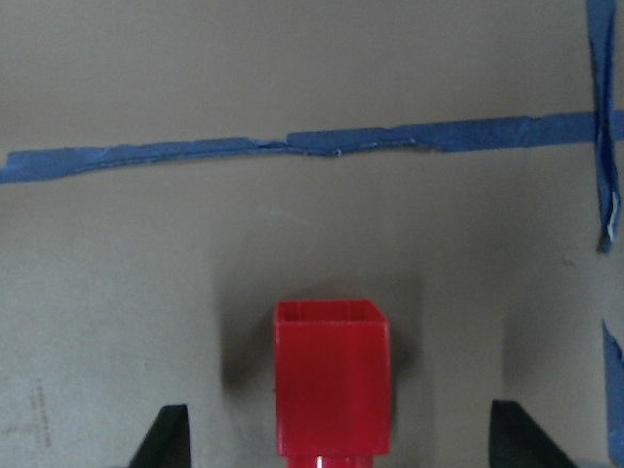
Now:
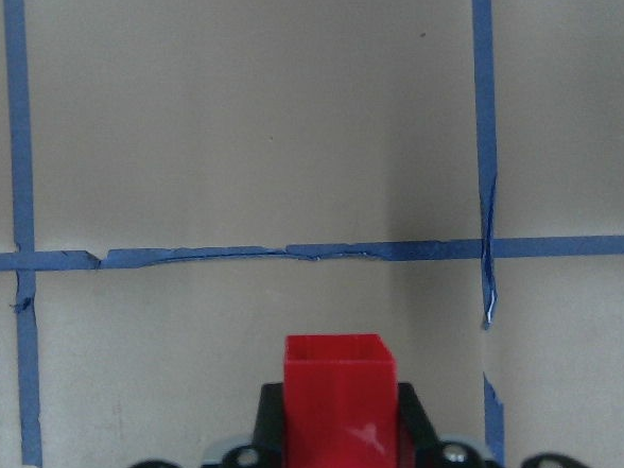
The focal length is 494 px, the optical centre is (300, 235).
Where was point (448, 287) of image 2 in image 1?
[545, 189]
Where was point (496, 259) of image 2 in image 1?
[618, 142]
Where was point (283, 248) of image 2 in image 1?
[283, 139]
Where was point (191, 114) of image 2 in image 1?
out of view
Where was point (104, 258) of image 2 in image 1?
[2, 166]
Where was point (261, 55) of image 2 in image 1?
out of view
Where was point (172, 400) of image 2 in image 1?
[121, 384]
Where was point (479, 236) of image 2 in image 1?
[591, 107]
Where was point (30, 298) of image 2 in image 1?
out of view
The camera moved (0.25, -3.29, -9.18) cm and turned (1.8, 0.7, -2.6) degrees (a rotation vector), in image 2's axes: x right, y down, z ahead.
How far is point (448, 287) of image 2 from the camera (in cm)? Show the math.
Match in image 1: (545, 189)
Lens distortion: small
With the camera's turn undone = (545, 189) rotated by (-1.8, -0.7, 2.6) degrees = (538, 216)
Disparity in x = 538 - 448 = 90 px
Pixels from centre = 538 - 300 = 238 px
Depth = (focal length × move right - pixels from centre × move ahead) / disparity = (494 × 0.25 - 238 × (-9.18)) / 90 = (123.5 - (-2184.84)) / 90 = 2308.34 / 90 = 25.6 cm
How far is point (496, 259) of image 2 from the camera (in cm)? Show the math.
Match in image 1: (618, 142)
Lens distortion: small
With the camera's turn undone = (618, 142) rotated by (-1.8, -0.7, 2.6) degrees = (611, 173)
Disparity in x = 611 - 496 = 115 px
Pixels from centre = 611 - 300 = 311 px
Depth = (focal length × move right - pixels from centre × move ahead) / disparity = (494 × 0.25 - 311 × (-9.18)) / 115 = (123.5 - (-2854.98)) / 115 = 2978.48 / 115 = 25.9 cm
